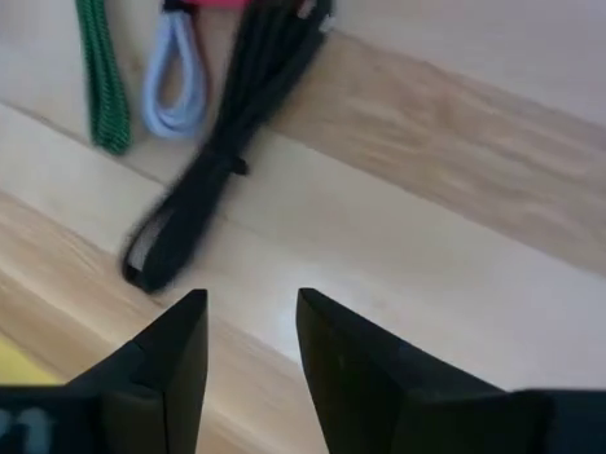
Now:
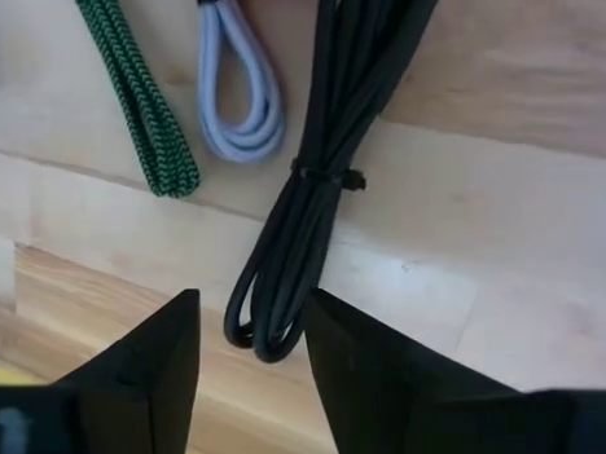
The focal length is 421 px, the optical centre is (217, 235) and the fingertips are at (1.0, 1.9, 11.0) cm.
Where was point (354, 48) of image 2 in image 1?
[255, 67]
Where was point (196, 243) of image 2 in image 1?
[114, 197]
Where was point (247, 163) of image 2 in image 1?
[170, 140]
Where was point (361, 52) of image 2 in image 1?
[259, 73]
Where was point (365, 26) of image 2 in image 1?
[265, 54]
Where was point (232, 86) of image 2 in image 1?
[172, 78]
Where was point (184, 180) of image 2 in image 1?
[118, 140]
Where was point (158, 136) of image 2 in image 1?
[107, 100]
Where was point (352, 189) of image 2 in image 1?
[238, 174]
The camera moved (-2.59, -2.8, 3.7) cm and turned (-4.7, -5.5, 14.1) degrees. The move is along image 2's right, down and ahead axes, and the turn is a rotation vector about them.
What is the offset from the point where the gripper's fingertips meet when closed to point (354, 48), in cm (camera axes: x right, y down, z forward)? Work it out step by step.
Same point in image 1: (255, 67)
Lens distortion: small
Corrected for the turn = (255, 67) rotated by (4.7, 5.5, -14.1) degrees = (249, 15)
Disparity in x = 249 - 354 = -105 px
Pixels from centre = 249 - 217 = 32 px
Depth = (focal length · move right - pixels from centre · move ahead) / disparity = (421 · (-2.59) - 32 · 3.7) / (-105) = (-1090.39 - 118.4) / (-105) = -1208.79 / (-105) = 11.5 cm
Right of the camera = (x - centre x) · depth / focal length = (354 - 217) · 11.5 / 421 = 3.7 cm
Down from the camera = (y - centre y) · depth / focal length = (48 - 235) · 11.5 / 421 = -5.1 cm
Offset = (right, down, depth) - fingertips = (3.7, -5.1, 11.5) - (1.0, 1.9, 11.0) = (2.7, -7.0, 0.5) cm
Is that point where the fingertips would close? no
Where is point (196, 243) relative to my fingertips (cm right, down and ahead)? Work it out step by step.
Same point in image 1: (114, 197)
Lens distortion: small
Corrected for the turn = (114, 197) rotated by (4.7, 5.5, -14.1) degrees = (145, 184)
Disparity in y = 184 - 243 = -59 px
Pixels from centre = 184 - 235 = -51 px
Depth = (focal length · move down - pixels from centre · move ahead) / disparity = (421 · (-2.8) - (-51) · 3.7) / (-59) = (-1178.8 - (-188.7)) / (-59) = -990.1 / (-59) = 16.8 cm
Right of the camera = (x - centre x) · depth / focal length = (196 - 217) · 16.8 / 421 = -0.8 cm
Down from the camera = (y - centre y) · depth / focal length = (243 - 235) · 16.8 / 421 = 0.3 cm
Offset = (right, down, depth) - fingertips = (-0.8, 0.3, 16.8) - (1.0, 1.9, 11.0) = (-1.8, -1.6, 5.8) cm
Is that point where the fingertips would close? no
